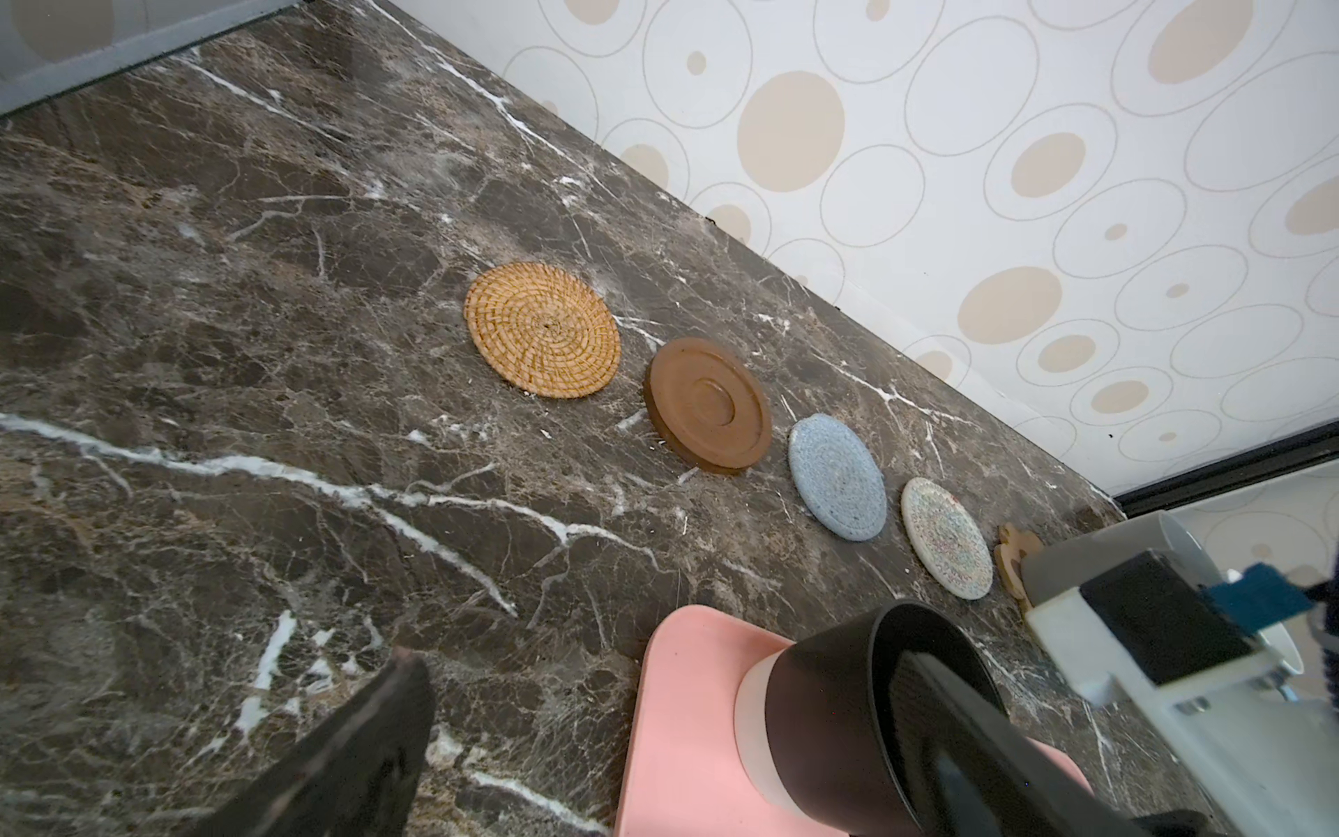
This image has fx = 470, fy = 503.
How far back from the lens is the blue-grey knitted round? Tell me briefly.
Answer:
About 39.5 centimeters.
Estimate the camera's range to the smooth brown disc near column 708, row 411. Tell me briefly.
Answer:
Roughly 35.6 centimeters from the viewpoint.
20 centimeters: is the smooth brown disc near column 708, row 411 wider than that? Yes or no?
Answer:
no
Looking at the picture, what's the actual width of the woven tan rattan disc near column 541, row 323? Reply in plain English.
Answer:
The woven tan rattan disc near column 541, row 323: about 10.5 centimeters.
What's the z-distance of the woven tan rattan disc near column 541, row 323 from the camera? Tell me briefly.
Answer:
Around 31.8 centimeters.
